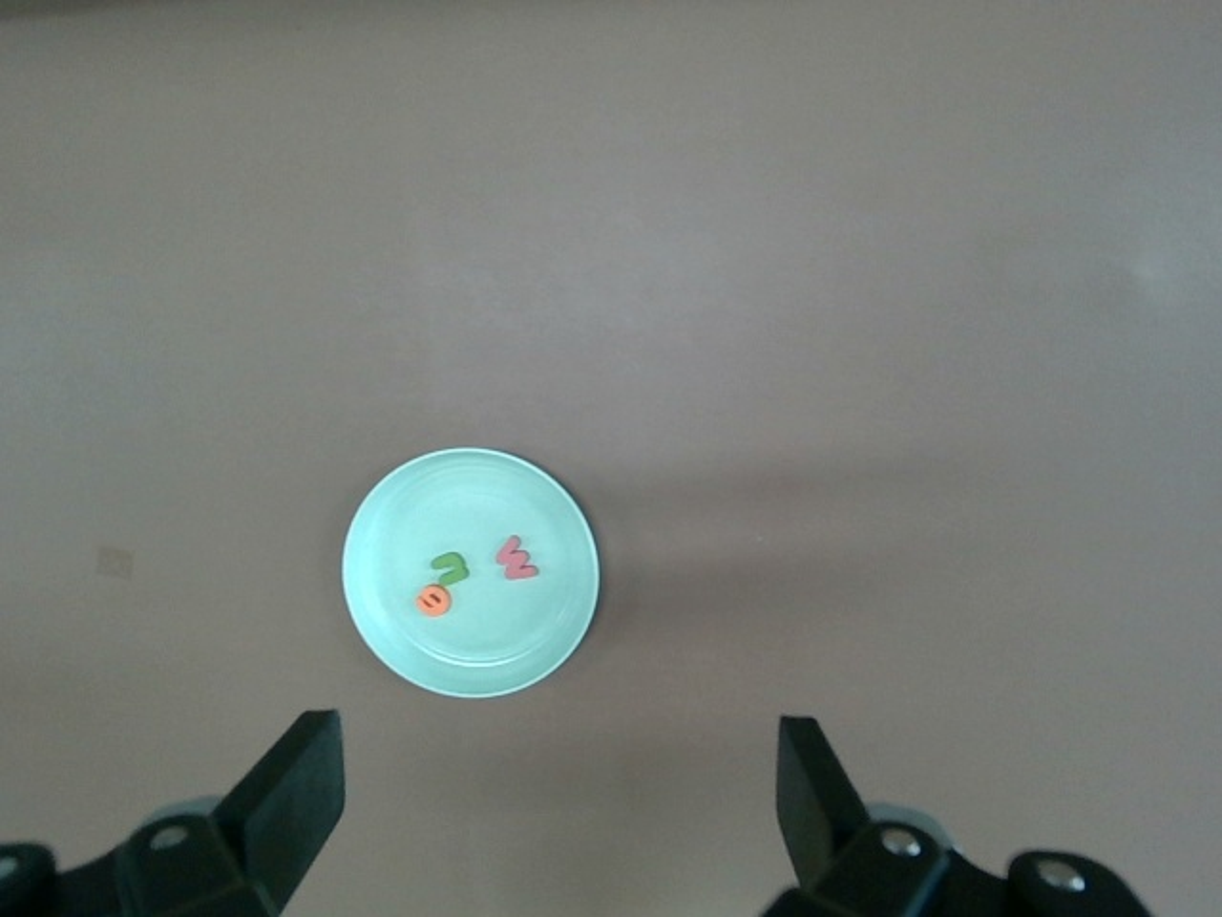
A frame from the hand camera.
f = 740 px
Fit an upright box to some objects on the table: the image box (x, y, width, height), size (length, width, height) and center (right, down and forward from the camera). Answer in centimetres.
- turquoise plate: [342, 449, 258, 248], [19.4, 19.3, 1.9], [-11.0, 9.0, 58.5] cm

